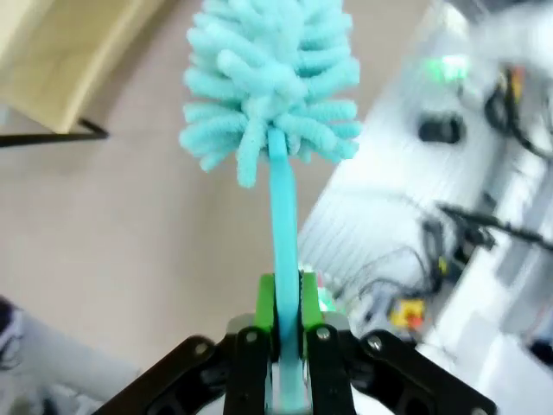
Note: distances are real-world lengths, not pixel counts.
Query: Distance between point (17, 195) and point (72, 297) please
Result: 22.1 cm
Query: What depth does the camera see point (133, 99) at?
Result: 45.2 cm
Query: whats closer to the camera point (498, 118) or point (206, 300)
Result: point (206, 300)
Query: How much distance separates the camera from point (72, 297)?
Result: 50.1 cm
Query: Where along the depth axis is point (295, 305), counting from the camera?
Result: 12.2 cm
